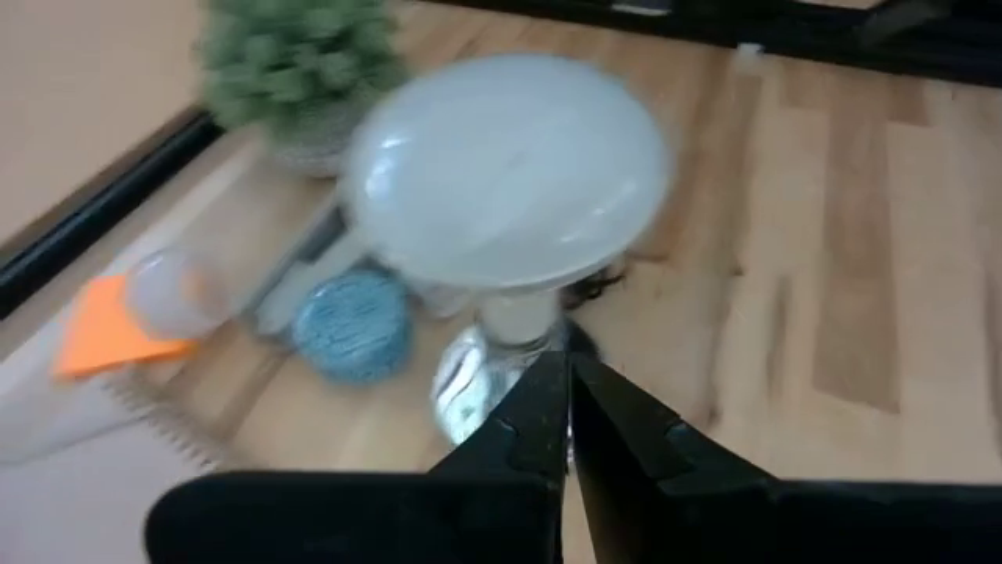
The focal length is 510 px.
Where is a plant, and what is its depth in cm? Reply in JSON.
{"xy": [298, 55], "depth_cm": 31.6}
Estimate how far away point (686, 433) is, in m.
0.068
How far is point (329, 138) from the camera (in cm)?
35.5
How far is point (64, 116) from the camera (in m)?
0.483
